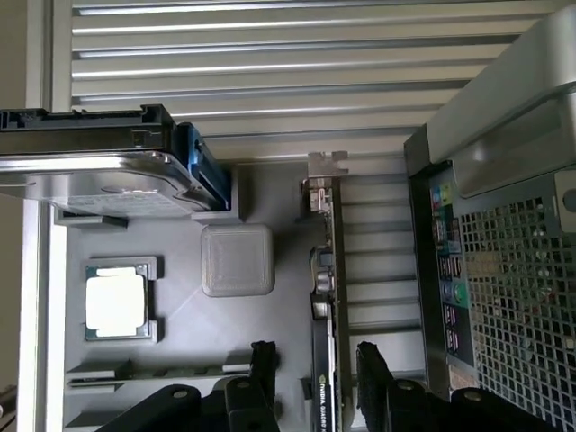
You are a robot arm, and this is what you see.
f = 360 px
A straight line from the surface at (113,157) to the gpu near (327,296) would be 133 mm long.
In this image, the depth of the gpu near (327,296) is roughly 205 mm.
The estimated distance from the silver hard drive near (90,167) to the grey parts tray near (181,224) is 144 mm.
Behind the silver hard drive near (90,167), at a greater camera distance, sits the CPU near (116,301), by 120 mm.
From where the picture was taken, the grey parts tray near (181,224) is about 280 mm away.
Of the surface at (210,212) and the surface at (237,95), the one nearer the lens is the surface at (210,212).
